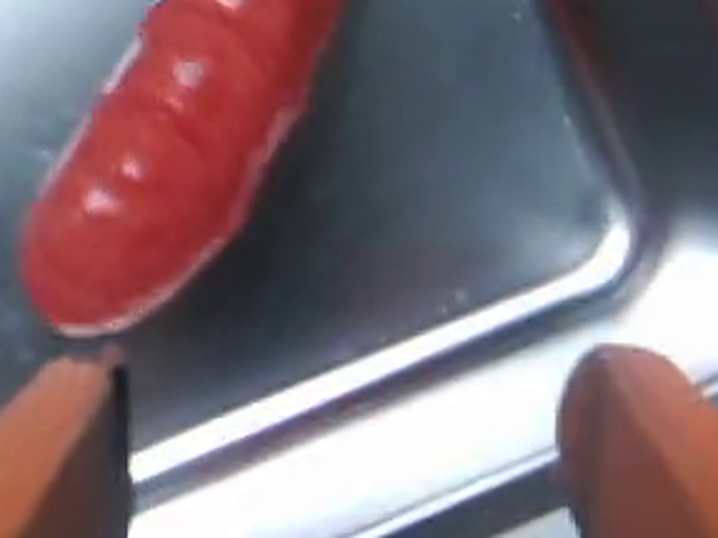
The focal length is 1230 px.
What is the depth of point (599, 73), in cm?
19.3
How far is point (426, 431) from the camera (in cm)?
19.3
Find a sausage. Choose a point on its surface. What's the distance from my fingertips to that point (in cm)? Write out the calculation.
Where the fingertips would meet: at (363, 436), depth ≈ 12.0 cm
Sausage: at (211, 41), depth ≈ 16.7 cm
Ahead = object depth - fingertip depth = 16.7 - 12.0 = 4.7 cm
Right of the fingertips ≈ -2.1 cm
Down from the fingertips ≈ -4.1 cm
Distance = √(ahead² + right² + down²) = √(4.7² + (-2.1)² + (-4.1)²) = 6.6 cm
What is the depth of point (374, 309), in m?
0.193
